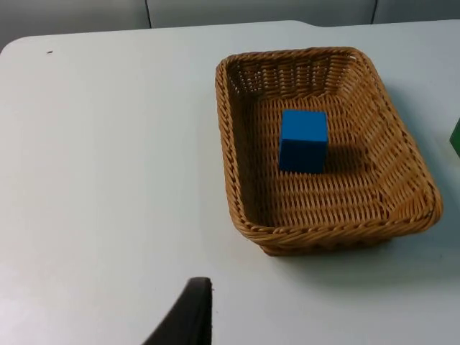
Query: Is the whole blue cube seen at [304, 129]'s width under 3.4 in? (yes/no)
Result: Yes.
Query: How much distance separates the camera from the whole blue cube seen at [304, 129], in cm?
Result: About 48.8 cm from the camera.
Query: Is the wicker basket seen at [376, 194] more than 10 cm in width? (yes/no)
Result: Yes.
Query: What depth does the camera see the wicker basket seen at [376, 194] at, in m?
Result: Its depth is about 0.493 m.
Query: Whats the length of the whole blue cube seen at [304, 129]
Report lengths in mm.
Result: Looks like 71 mm.
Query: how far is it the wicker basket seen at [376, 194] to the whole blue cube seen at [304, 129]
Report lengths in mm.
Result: They're about 108 mm apart.
